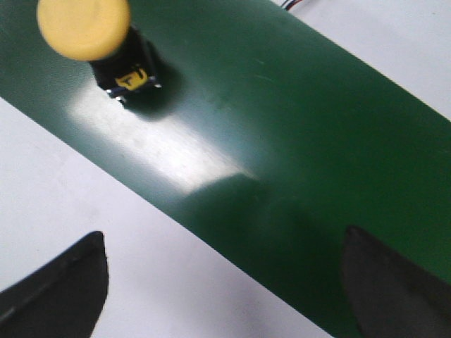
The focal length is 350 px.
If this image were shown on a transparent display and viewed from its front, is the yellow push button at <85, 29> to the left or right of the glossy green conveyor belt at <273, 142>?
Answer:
left
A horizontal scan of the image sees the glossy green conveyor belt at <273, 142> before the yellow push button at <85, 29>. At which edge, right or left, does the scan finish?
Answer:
left
